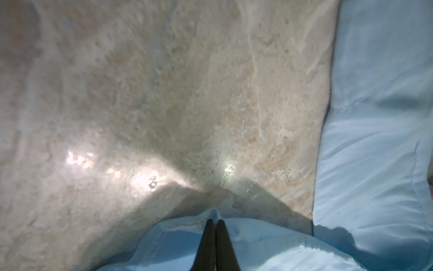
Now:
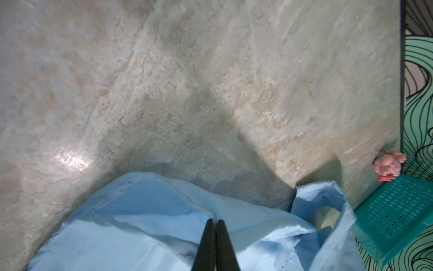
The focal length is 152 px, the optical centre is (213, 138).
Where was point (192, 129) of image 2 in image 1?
[162, 211]
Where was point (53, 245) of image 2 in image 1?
out of view
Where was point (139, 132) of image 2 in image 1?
[73, 230]
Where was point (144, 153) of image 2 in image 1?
[89, 249]
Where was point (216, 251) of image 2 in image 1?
on the gripper
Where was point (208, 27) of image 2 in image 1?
[168, 71]
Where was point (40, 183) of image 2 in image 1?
out of view
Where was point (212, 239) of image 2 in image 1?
on the gripper
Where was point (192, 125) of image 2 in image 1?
[161, 206]
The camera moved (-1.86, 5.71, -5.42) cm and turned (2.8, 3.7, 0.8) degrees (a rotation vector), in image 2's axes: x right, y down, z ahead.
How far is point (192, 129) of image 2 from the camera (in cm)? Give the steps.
Match in image 1: (162, 211)
Lens distortion: small, but non-square pixels can throw off triangulation
Depth by eye: about 14.8 cm
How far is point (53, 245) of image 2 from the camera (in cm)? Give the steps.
Match in image 1: out of view, so can't triangulate
Depth by eye: about 13.3 cm
